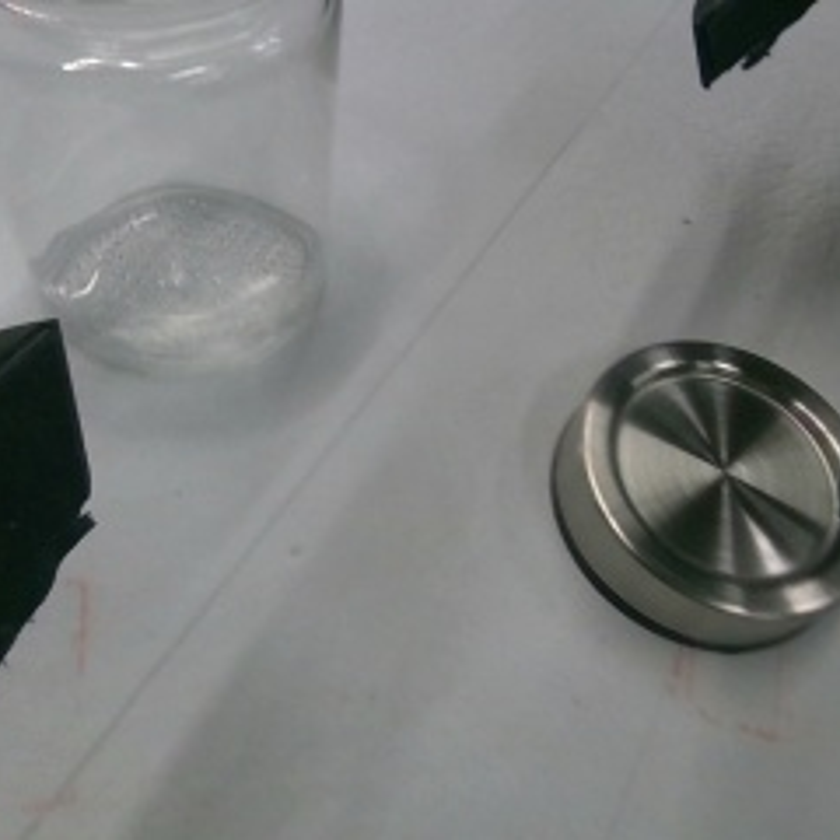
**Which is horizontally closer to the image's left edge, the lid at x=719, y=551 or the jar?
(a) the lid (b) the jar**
b

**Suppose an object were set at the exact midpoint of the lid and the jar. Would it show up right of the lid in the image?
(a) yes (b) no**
b

